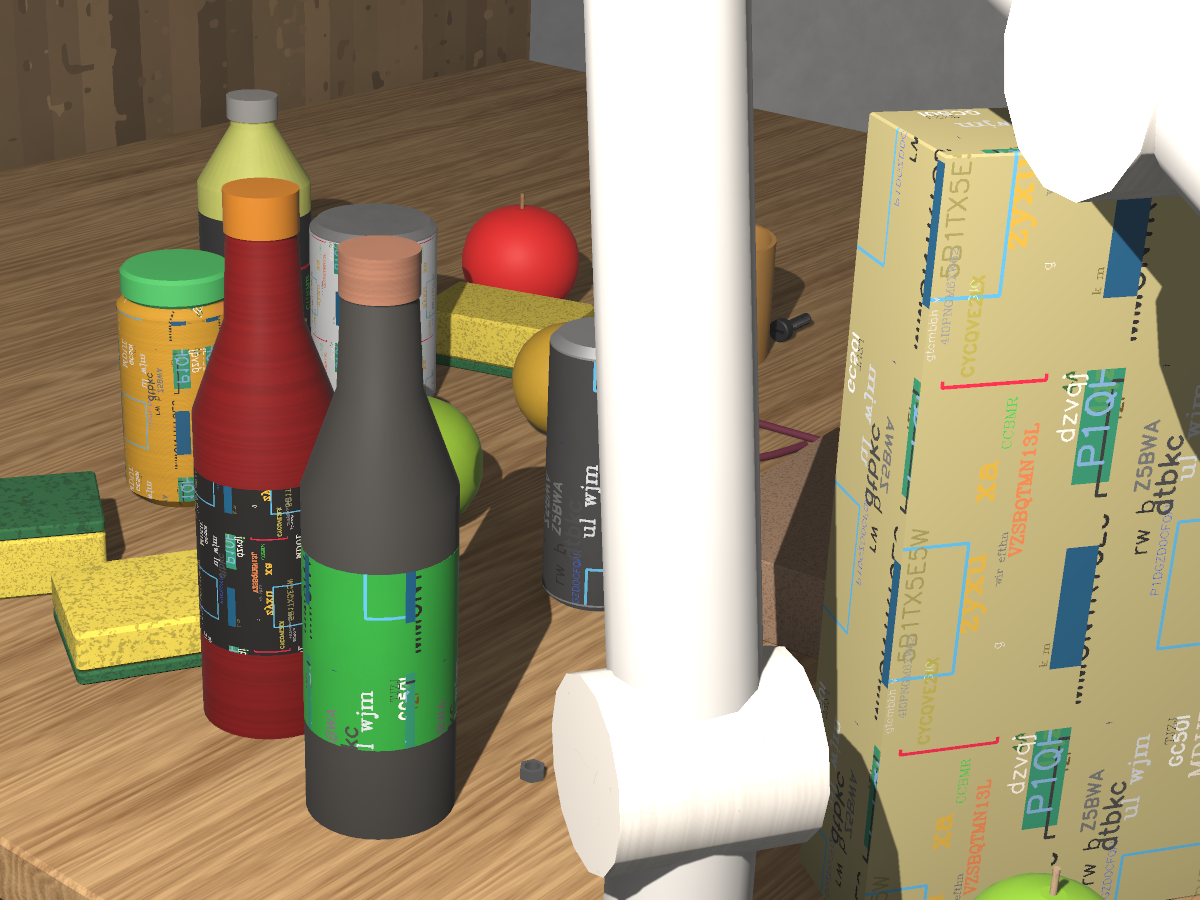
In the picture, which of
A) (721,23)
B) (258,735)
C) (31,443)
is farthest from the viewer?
(31,443)

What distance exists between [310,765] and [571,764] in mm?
188

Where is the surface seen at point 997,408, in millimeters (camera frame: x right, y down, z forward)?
(130, -14, 662)

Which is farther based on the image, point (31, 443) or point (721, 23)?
point (31, 443)

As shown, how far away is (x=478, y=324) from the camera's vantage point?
4.100 feet

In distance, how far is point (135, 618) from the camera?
0.893m

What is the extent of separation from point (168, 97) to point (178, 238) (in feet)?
1.011

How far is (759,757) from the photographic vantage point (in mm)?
612

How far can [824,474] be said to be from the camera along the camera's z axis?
1.033 meters

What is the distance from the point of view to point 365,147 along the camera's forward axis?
5.756 feet

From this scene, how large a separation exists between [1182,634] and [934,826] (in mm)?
112

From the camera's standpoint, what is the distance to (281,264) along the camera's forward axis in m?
0.791

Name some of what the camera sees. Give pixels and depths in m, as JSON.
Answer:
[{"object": "bolt", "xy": [787, 327], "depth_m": 1.329}, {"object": "bottle", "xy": [380, 567], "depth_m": 0.742}]

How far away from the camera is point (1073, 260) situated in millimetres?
648

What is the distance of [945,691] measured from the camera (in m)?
0.701

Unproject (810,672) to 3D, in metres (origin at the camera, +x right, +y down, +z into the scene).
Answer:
(0.096, 0.102, 0.926)

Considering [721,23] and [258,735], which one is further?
[258,735]

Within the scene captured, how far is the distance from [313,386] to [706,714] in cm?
26.9
